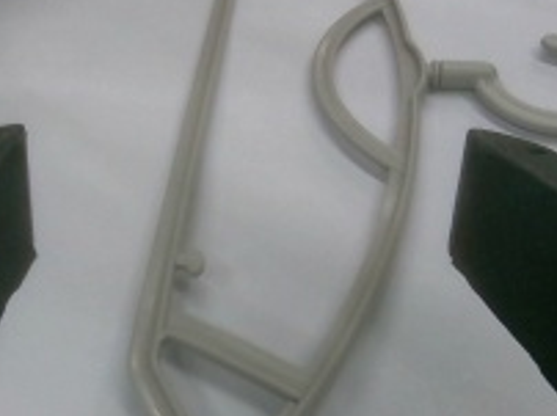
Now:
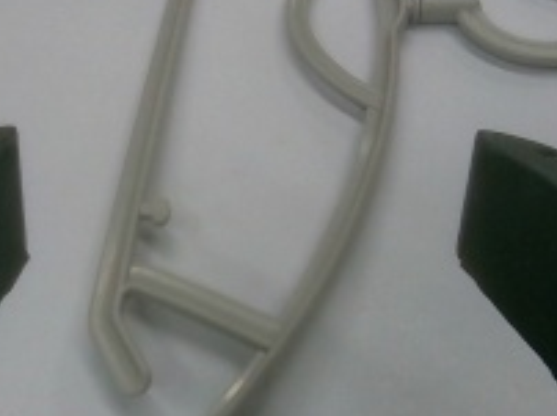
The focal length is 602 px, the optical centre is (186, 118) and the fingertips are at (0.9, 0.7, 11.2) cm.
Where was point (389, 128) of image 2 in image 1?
[411, 190]
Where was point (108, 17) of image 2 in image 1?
[142, 70]
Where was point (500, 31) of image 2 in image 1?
[515, 100]
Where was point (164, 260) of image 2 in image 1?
[198, 309]
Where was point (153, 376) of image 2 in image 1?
out of view
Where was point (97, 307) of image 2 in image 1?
[136, 352]
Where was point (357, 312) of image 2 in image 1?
[380, 367]
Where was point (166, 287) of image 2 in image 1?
[201, 336]
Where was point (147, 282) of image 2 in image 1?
[183, 330]
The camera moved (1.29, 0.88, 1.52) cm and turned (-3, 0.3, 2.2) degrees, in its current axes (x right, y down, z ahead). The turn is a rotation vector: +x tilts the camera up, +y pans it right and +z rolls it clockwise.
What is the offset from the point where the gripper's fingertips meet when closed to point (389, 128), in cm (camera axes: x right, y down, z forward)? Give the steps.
Match in image 1: (411, 190)
Lens distortion: small
Corrected for the turn = (411, 190) rotated by (3, -0.3, -2.2) degrees = (408, 150)
Disparity in y = 150 - 128 = 22 px
Pixels from centre = 150 - 118 = 32 px
Depth = (focal length * move down - pixels from centre * move ahead) / disparity = (602 * 0.88 - 32 * 1.52) / 22 = (529.76 - 48.64) / 22 = 481.12 / 22 = 21.9 cm
Right of the camera = (x - centre x) * depth / focal length = (389 - 186) * 21.9 / 602 = 7.4 cm
Down from the camera = (y - centre y) * depth / focal length = (128 - 118) * 21.9 / 602 = 0.4 cm
From the fingertips = (right, down, depth) - fingertips = (7.4, 0.4, 21.9) - (0.9, 0.7, 11.2) = (6.5, -0.3, 10.7) cm
Would closing now pinch that exact spot? no
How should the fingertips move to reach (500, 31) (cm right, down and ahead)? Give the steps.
Match in image 1: (515, 100)
Lens distortion: small
Corrected for the turn = (515, 100) rotated by (3, -0.3, -2.2) degrees = (511, 56)
Disparity in y = 56 - 31 = 25 px
Pixels from centre = 56 - 118 = -62 px
Depth = (focal length * move down - pixels from centre * move ahead) / disparity = (602 * 0.88 - (-62) * 1.52) / 25 = (529.76 - (-94.24)) / 25 = 624 / 25 = 25.0 cm
Right of the camera: about 13.2 cm
Down from the camera: about -3.6 cm
From the fingertips = (right, down, depth) - fingertips = (13.2, -3.6, 25.0) - (0.9, 0.7, 11.2) = (12.3, -4.3, 13.8) cm
Would closing now pinch that exact spot? no
